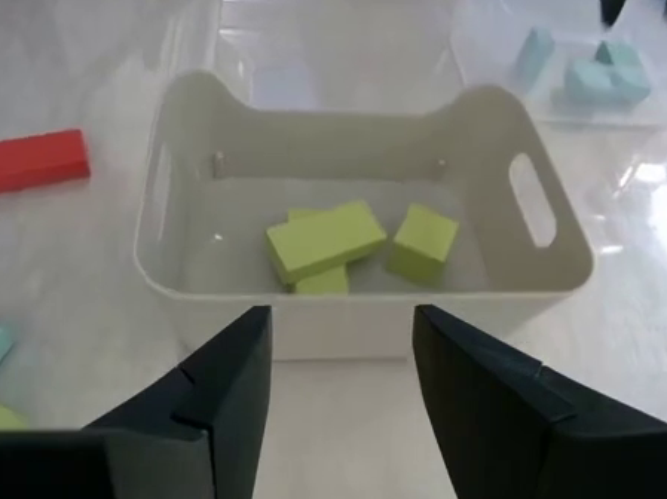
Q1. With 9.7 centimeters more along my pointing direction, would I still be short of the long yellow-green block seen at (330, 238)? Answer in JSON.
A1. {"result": true}

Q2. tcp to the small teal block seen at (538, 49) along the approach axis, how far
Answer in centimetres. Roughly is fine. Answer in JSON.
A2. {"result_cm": 33}

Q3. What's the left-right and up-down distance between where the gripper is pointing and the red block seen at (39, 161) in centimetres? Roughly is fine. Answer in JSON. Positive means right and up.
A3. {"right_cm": -17, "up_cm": 0}

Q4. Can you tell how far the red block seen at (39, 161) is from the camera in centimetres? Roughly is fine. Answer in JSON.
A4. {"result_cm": 29}

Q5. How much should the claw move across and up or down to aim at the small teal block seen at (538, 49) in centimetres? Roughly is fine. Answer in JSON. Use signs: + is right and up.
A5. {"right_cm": 18, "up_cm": 7}

